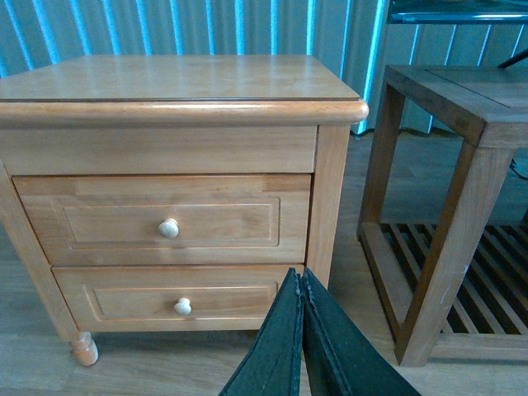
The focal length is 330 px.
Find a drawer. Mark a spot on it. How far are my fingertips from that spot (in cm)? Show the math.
Where the fingertips would meet: at (290, 275), depth ~ 10.0 cm
Drawer: at (229, 219), depth ~ 43.7 cm
Ahead = object depth - fingertip depth = 43.7 - 10.0 = 33.7 cm
Right of the fingertips ~ -5.4 cm
Down from the fingertips ~ 0.0 cm
Distance = sqrt(ahead**2 + right**2 + down**2) = sqrt(33.7**2 + (-5.4)**2 + 0.0**2) = 34.1 cm
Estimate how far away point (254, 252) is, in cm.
46.8
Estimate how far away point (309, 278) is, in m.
0.09
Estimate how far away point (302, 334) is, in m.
0.08
